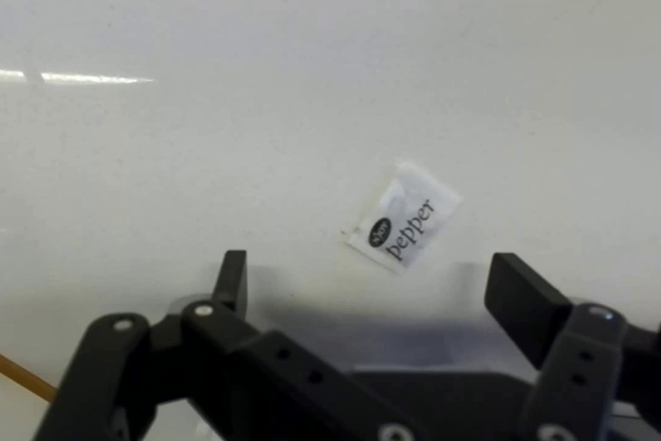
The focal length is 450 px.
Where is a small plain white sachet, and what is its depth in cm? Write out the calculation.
Location: (401, 225)
Edges: (376, 261), (433, 177)
Apparent size = sqrt((433 - 376)^2 + (261 - 177)^2) = 102 px
Actual size: about 3.9 cm
Depth = focal length * actual size / apparent size = 450 * 3.9 / 102 = 17.2 cm
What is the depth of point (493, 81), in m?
0.155
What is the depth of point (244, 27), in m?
0.154
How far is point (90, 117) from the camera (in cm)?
16.7
